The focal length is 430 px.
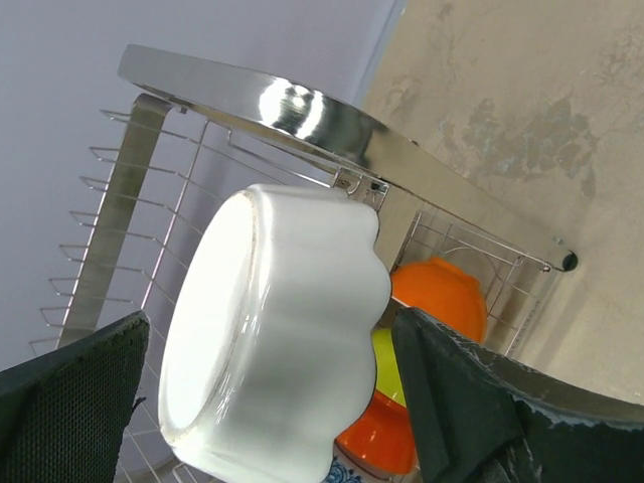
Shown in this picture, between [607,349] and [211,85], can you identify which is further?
[607,349]

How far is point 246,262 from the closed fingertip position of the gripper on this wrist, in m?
0.02

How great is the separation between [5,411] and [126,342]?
55 millimetres

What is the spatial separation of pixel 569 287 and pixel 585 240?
51 mm

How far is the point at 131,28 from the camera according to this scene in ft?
1.45

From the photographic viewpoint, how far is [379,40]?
0.66 meters

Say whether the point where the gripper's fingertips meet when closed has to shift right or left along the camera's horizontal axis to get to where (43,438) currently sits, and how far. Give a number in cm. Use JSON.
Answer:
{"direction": "left", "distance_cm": 3.8}

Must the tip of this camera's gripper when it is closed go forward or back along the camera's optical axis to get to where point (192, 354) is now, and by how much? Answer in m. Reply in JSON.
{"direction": "forward", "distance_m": 0.043}

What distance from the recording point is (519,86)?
0.52m

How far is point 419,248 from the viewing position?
568mm

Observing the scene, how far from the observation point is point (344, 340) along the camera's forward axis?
0.473 feet

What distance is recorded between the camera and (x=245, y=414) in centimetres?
14.3

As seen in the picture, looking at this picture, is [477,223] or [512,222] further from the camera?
[512,222]

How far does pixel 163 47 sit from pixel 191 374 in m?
0.42

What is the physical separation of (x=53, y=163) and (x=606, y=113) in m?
0.58

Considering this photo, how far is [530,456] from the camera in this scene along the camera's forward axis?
6.9cm

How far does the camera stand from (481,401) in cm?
8.6

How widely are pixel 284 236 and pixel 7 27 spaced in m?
0.40

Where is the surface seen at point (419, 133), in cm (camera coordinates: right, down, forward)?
(13.0, -14.6, 59.2)

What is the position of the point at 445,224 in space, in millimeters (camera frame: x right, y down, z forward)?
(154, -21, 554)

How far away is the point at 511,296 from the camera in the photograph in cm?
49.4

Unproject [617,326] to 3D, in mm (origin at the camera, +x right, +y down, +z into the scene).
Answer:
(288, 83, 432)

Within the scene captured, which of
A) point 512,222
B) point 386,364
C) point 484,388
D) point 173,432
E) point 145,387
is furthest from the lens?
point 145,387

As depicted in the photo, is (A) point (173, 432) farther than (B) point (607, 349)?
No

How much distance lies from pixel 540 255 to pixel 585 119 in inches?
7.40

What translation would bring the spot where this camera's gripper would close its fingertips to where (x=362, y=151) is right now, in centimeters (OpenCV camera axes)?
(3.1, -6.2, 2.4)

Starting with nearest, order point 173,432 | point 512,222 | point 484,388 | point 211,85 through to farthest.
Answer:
point 484,388, point 173,432, point 211,85, point 512,222
